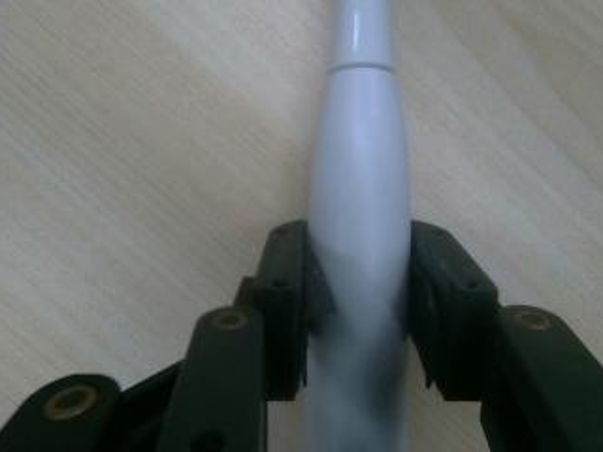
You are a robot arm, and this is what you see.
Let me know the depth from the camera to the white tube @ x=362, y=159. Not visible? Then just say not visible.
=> 3.3 inches
